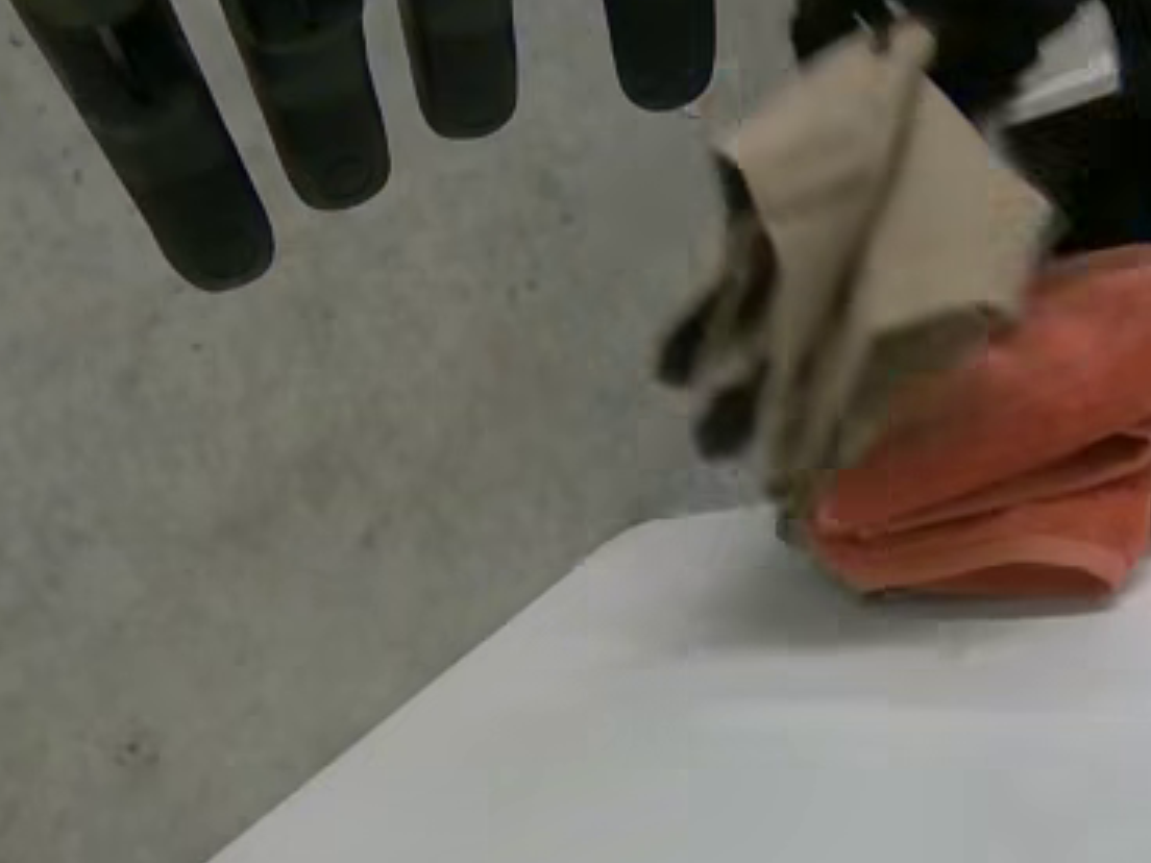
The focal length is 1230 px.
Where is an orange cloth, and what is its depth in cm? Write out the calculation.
Pixel: (1011, 473)
Endpoints: (965, 366), (1146, 547)
Size in the image = sqrt((1146 - 965)**2 + (547 - 366)**2) = 256 px
Real size ~ 12.2 cm
Distance = focal length * real size / size in the image = 1230 * 12.2 / 256 = 58.6 cm
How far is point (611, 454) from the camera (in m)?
0.995
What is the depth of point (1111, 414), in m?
0.562
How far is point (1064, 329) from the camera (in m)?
0.578
